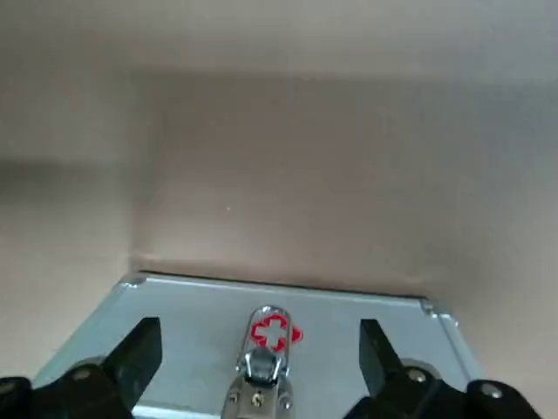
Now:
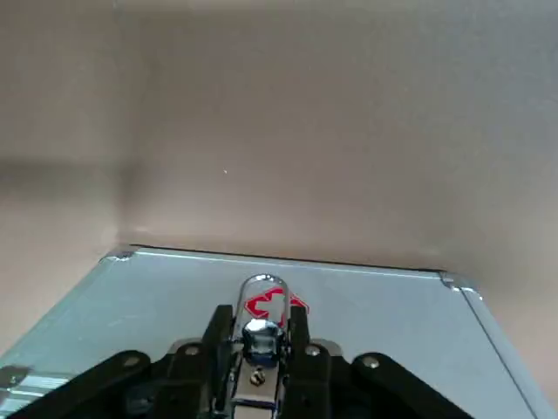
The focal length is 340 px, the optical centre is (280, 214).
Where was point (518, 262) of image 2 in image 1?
[491, 290]
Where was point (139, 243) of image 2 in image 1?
[149, 270]
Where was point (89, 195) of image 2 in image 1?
[104, 227]
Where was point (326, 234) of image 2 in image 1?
[319, 264]
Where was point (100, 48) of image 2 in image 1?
[120, 101]
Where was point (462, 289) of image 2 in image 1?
[440, 315]
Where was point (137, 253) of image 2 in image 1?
[148, 280]
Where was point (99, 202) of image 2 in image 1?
[114, 233]
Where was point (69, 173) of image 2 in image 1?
[87, 207]
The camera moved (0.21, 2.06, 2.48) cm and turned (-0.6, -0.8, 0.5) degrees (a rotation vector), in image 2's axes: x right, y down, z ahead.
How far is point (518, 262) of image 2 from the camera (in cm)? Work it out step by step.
Match in image 1: (491, 290)
Lens distortion: small
Without the rotation = (491, 290) rotated by (0.6, 0.8, -0.5) degrees = (498, 285)
Disparity in y = 285 - 262 = 23 px
Pixels from centre = 285 - 214 = 71 px
Depth = (focal length * move down - pixels from centre * move ahead) / disparity = (340 * 2.06 - 71 * 2.48) / 23 = (700.4 - 176.08) / 23 = 524.32 / 23 = 22.8 cm
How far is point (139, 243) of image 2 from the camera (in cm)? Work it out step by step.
Match in image 1: (149, 270)
Lens distortion: small
Without the rotation = (149, 270) rotated by (0.6, 0.8, -0.5) degrees = (155, 267)
Disparity in y = 267 - 243 = 24 px
Pixels from centre = 267 - 214 = 53 px
Depth = (focal length * move down - pixels from centre * move ahead) / disparity = (340 * 2.06 - 53 * 2.48) / 24 = (700.4 - 131.44) / 24 = 568.96 / 24 = 23.7 cm
